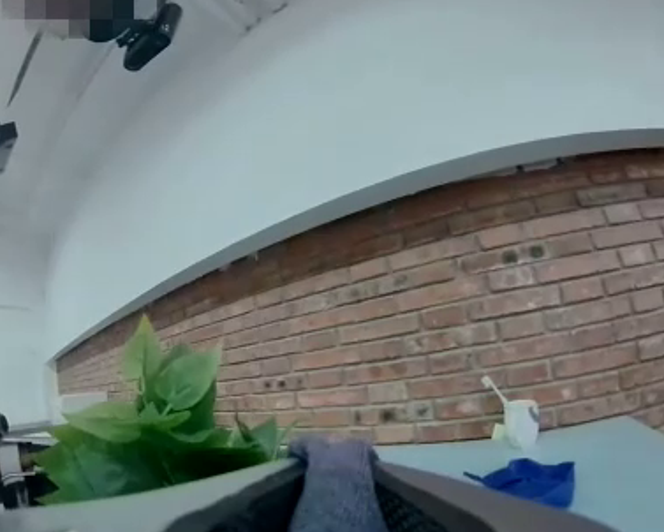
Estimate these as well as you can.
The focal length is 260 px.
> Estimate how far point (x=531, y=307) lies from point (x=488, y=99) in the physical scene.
0.528 m.
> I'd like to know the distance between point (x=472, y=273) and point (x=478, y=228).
0.125 m.
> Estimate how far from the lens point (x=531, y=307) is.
0.546 m.
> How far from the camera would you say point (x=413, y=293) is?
0.685 m.
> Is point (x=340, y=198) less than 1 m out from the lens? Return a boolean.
True
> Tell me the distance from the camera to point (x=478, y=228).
0.654 m.
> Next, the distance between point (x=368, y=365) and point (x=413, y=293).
0.231 m.
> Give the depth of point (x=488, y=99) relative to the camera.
0.586 m.
